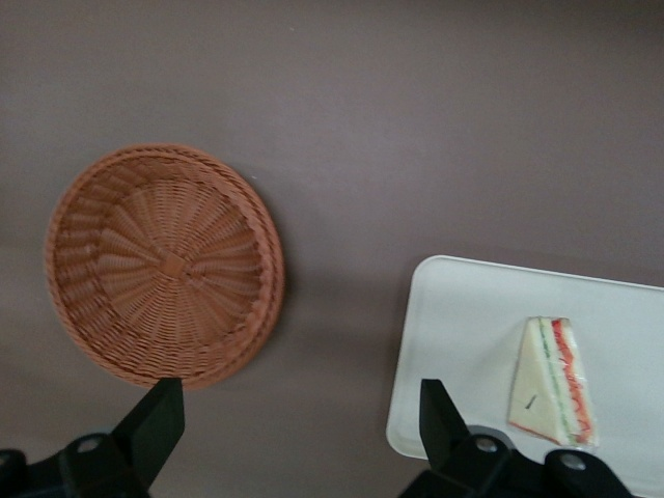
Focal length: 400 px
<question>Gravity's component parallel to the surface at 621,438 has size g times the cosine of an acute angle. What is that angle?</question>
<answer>90°.</answer>
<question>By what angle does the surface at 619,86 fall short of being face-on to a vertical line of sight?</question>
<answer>0°.</answer>
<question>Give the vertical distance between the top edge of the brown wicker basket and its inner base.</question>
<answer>4.5 centimetres.</answer>
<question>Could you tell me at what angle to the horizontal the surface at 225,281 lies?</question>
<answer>1°.</answer>
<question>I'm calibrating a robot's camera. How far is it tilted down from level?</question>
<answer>83°.</answer>
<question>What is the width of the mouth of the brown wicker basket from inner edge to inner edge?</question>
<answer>27.4 centimetres.</answer>
